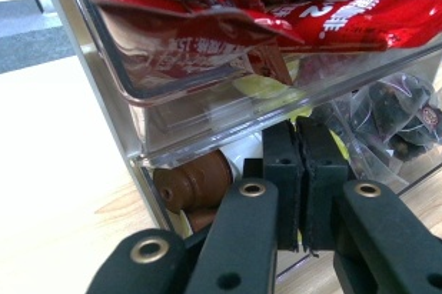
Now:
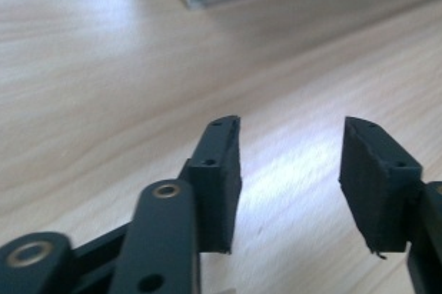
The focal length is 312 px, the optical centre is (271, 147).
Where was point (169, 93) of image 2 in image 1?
out of view
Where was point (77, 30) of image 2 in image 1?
out of view
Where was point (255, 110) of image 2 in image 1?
out of view
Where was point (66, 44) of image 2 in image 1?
out of view
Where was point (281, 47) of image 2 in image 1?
out of view
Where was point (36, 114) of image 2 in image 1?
out of view
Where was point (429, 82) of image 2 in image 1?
out of view
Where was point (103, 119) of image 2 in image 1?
out of view
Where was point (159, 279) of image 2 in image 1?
on the gripper
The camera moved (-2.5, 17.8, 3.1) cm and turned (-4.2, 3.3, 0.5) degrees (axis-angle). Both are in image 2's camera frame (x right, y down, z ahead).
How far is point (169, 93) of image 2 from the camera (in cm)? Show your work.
Match in image 1: out of view, so can't triangulate
Depth by eye ~ 16.4 cm
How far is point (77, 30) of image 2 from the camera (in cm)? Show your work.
Match in image 1: out of view, so can't triangulate
Depth by eye ~ 17.8 cm
